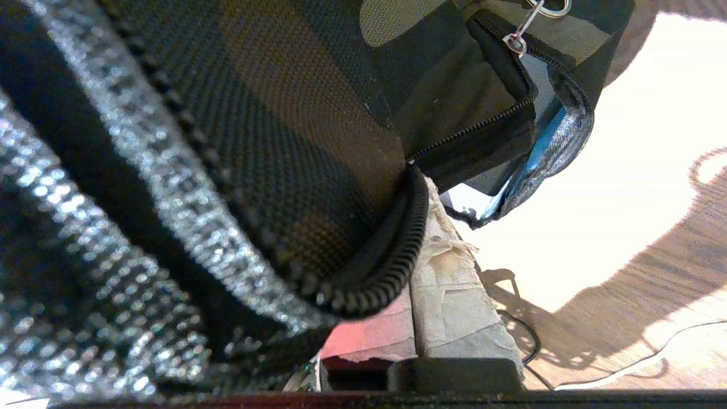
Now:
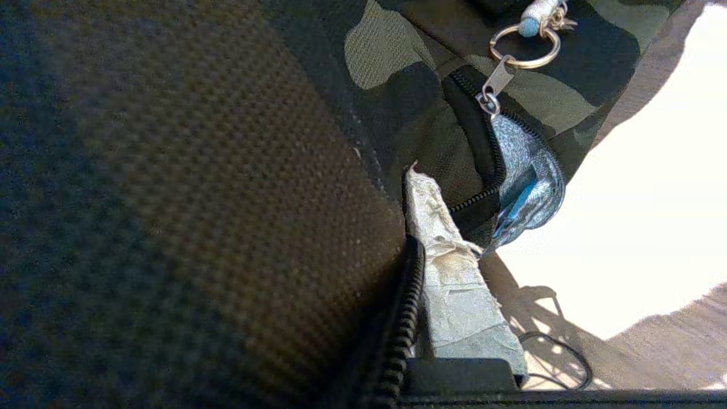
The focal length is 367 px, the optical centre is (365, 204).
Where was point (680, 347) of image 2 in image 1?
[613, 313]
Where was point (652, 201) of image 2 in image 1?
[600, 190]
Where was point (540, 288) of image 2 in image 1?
[501, 271]
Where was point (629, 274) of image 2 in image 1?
[577, 254]
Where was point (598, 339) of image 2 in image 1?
[547, 313]
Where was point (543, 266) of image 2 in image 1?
[503, 250]
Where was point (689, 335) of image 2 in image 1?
[621, 303]
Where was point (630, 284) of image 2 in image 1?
[577, 262]
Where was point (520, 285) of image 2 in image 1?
[482, 269]
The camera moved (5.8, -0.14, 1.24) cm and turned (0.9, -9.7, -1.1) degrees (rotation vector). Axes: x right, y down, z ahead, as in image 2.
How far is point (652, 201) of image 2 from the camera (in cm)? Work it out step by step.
Same point in image 1: (600, 190)
Lens distortion: small
Without the rotation = (600, 190) rotated by (-0.9, 9.7, 1.1) degrees = (699, 200)
Disparity in x = 699 − 652 = 47 px
Pixels from centre = 699 − 365 = 334 px
Depth = (focal length × move right − pixels from centre × move ahead) / disparity = (367 × 5.8 − 334 × 1.24) / 47 = (2128.6 − 414.16) / 47 = 1714.44 / 47 = 36.5 cm
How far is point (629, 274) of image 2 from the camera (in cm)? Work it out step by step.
Same point in image 1: (577, 254)
Lens distortion: small
Without the rotation = (577, 254) rotated by (-0.9, 9.7, 1.1) degrees = (669, 272)
Disparity in x = 669 − 629 = 40 px
Pixels from centre = 669 − 365 = 304 px
Depth = (focal length × move right − pixels from centre × move ahead) / disparity = (367 × 5.8 − 304 × 1.24) / 40 = (2128.6 − 376.96) / 40 = 1751.64 / 40 = 43.8 cm
